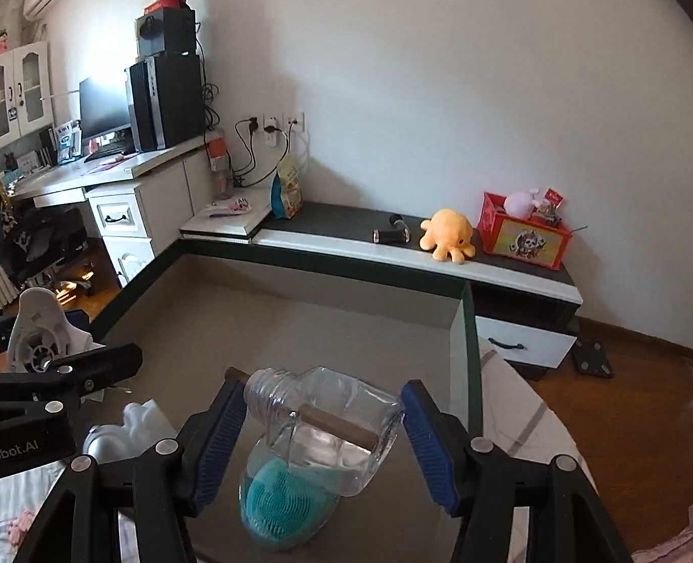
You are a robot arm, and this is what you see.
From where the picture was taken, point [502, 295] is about 38.9 inches away.
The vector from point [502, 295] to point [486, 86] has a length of 30.2 inches.
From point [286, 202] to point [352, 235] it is 11.6 inches.
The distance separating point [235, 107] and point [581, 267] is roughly 66.8 inches.
